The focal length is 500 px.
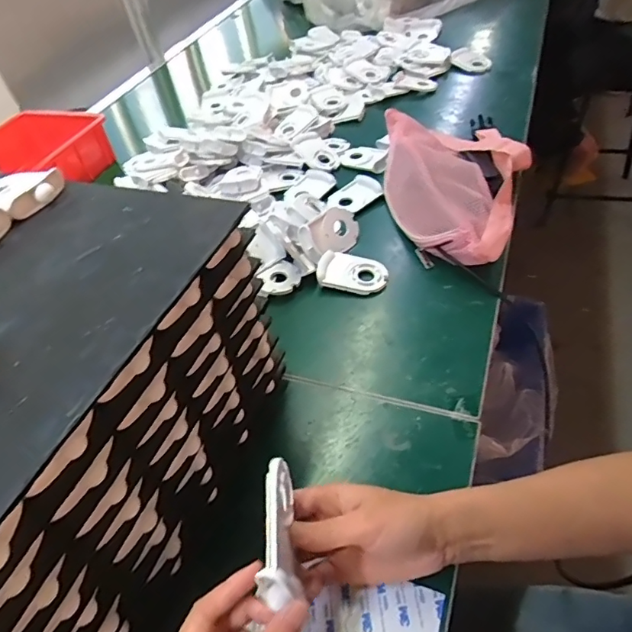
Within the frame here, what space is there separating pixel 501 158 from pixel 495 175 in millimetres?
25

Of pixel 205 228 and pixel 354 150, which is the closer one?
pixel 205 228

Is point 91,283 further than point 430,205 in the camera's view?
No

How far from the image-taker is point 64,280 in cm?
34.7

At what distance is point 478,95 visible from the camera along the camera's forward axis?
3.057ft

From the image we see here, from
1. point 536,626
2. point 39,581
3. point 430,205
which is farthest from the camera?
point 430,205

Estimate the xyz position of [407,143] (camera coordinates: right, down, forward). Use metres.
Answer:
(0.127, -0.238, 0.682)

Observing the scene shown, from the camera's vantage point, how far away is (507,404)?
3.465 feet

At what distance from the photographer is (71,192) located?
42.5 cm

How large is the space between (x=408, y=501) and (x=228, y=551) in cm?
16.7

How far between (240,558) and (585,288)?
1.641m

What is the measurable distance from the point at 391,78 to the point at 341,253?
534 millimetres

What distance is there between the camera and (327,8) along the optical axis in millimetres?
1255

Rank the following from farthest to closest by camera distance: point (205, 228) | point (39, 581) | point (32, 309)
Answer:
point (205, 228) → point (32, 309) → point (39, 581)

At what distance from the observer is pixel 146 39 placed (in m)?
1.263

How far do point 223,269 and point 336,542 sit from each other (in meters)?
0.210

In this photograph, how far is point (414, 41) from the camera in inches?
43.63

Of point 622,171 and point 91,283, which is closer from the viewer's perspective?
point 91,283

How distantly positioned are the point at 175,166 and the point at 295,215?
0.247 m

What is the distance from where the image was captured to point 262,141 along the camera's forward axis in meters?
0.821

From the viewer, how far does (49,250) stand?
0.371m

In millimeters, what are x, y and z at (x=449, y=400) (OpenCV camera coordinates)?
(129, 81, 483)

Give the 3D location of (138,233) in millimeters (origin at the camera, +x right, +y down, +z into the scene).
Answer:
(-137, -64, 380)
